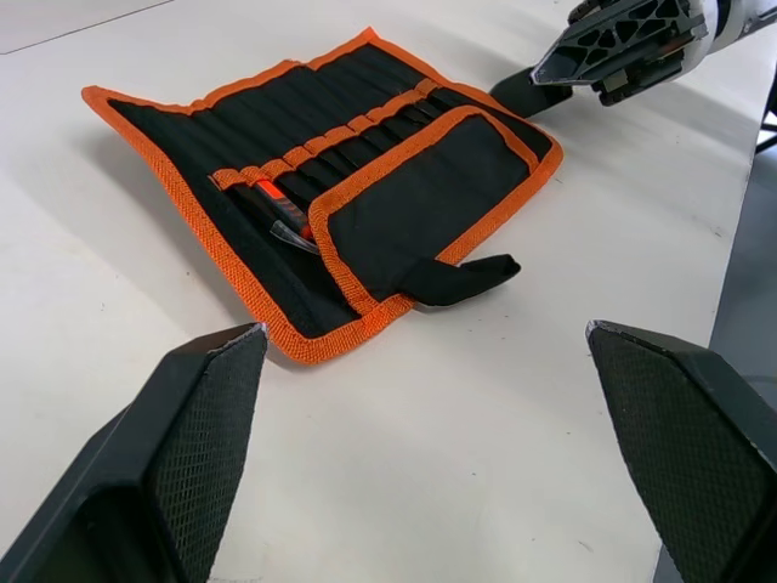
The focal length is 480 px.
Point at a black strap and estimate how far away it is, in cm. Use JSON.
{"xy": [435, 282], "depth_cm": 21.0}
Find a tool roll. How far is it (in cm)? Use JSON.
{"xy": [338, 181], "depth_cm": 24.0}
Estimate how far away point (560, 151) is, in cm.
29.4
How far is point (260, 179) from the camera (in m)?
0.229
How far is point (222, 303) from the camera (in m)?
0.203
